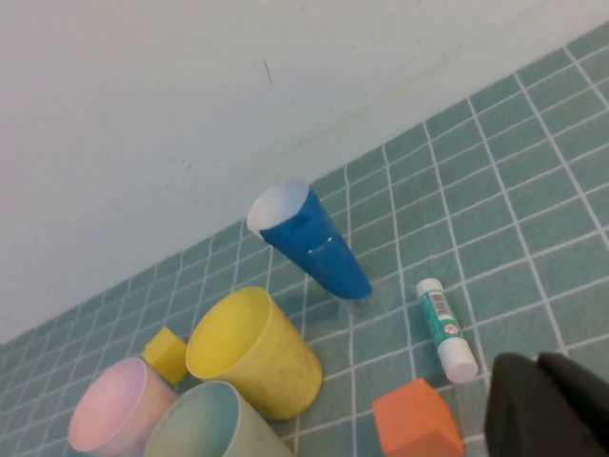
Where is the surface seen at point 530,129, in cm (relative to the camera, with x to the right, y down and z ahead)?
(19.2, -8.9, 47.7)

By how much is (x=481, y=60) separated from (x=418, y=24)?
0.071m

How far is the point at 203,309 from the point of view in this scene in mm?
581

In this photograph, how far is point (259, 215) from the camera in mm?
410

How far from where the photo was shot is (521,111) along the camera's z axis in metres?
0.497

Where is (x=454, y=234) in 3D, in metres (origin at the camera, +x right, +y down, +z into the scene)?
(0.122, -0.002, 0.446)

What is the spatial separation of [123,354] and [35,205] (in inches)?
7.88

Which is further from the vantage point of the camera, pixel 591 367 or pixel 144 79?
pixel 144 79

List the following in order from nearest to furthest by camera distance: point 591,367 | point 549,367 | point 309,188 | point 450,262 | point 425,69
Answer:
point 549,367 < point 591,367 < point 309,188 < point 450,262 < point 425,69

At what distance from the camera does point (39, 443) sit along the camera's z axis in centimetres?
59.0

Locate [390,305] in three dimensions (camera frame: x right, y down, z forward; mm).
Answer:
(71, 52, 435)

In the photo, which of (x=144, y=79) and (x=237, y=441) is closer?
(x=237, y=441)

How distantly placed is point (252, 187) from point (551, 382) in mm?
547

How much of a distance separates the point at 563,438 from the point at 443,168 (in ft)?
1.459

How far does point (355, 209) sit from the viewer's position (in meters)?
0.544

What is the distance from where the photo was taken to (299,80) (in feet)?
1.798

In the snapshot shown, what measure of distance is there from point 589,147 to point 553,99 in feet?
0.247

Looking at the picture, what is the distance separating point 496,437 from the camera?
4.25 inches

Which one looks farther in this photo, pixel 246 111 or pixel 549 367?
pixel 246 111

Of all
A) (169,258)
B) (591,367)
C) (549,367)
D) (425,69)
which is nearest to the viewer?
(549,367)

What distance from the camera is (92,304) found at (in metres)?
0.737

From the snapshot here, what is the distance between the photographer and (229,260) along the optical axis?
0.615 meters

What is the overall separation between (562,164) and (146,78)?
14.72 inches
